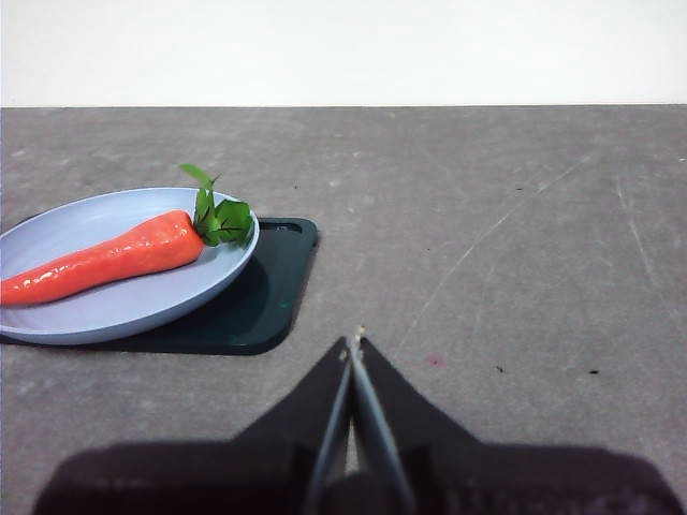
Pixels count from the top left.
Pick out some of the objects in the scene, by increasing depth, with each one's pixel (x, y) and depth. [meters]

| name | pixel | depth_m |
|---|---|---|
| black tray | [259, 309] | 0.326 |
| light blue plate | [125, 308] | 0.326 |
| orange toy carrot | [166, 240] | 0.342 |

